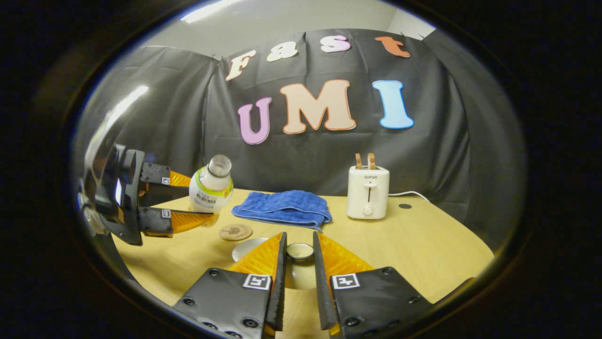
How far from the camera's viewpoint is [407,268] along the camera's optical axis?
17.5 cm

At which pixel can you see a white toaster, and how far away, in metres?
(368,190), 0.402 metres

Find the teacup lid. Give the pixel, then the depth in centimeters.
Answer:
(300,251), 11.8 centimeters

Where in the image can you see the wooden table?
(423,245)

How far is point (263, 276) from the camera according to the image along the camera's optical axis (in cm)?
6.5

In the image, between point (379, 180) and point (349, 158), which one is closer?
point (379, 180)

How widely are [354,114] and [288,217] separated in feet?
2.000

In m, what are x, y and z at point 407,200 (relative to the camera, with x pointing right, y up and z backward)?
(0.469, -0.138, -0.550)

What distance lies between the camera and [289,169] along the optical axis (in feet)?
2.672

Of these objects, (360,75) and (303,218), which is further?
(360,75)

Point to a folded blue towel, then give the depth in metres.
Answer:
(284,206), 0.461 metres

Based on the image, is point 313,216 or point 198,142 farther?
point 198,142

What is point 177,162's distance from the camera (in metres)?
0.821

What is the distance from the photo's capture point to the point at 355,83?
0.620 metres

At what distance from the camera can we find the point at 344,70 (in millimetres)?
625

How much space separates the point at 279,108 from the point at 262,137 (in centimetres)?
21.2

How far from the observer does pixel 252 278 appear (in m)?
0.061

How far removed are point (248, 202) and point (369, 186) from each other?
42.2 centimetres

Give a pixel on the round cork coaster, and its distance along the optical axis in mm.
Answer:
(235, 231), 345 mm

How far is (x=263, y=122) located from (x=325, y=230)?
729mm

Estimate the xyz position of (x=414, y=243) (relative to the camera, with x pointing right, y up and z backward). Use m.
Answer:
(0.265, -0.190, -0.248)

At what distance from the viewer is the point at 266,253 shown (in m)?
0.101
